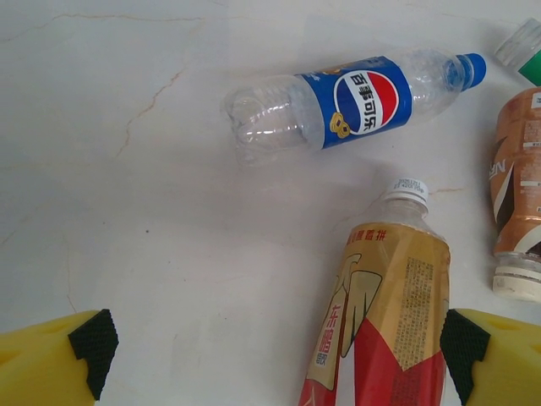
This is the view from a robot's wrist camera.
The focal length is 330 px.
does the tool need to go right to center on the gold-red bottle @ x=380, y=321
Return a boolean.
true
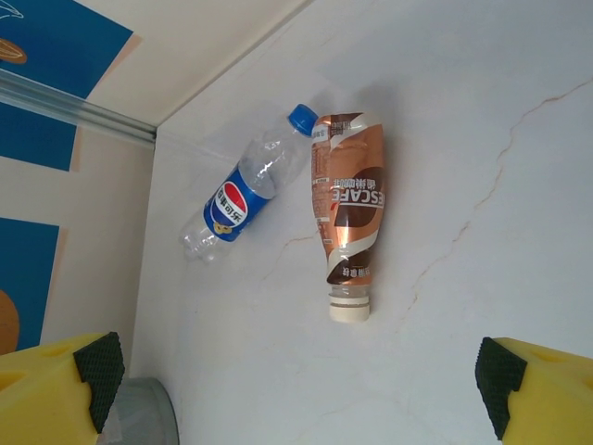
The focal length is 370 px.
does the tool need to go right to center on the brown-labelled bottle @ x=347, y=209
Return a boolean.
true
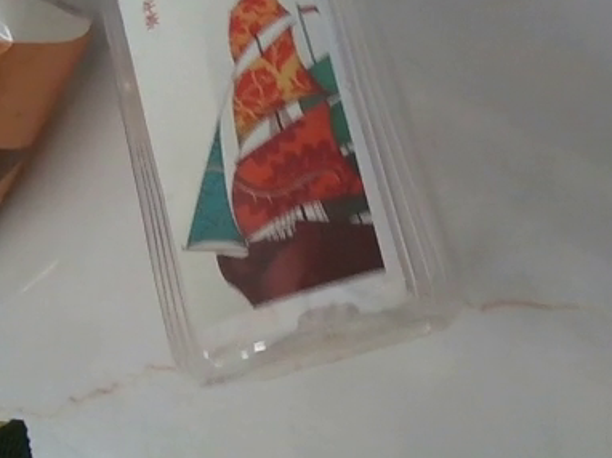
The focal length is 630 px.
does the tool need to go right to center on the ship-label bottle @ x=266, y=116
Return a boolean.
false
